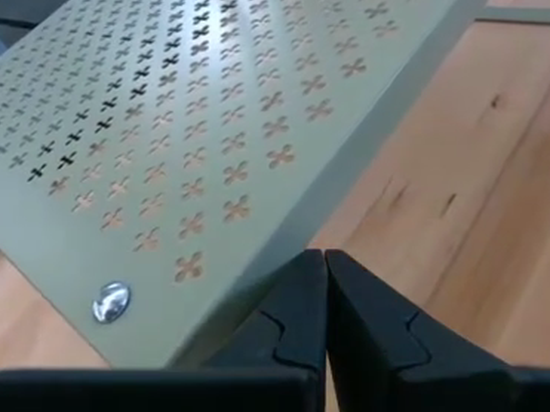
Question: Please report the distance between the lens and point <294, 362>. [millimetres] A rough figure will do.
Answer: 60

Question: I'd like the distance from the camera to the screw at pixel <113, 301>. [millimetres] A rough figure will do.
Answer: 102

Question: In this picture, how far from the camera is point <403, 126> in millimetres? A rough figure will do.
Answer: 300

Question: As seen in the photo, which lies farther from the camera: point <230, 82> or point <85, 52>?
Answer: point <85, 52>

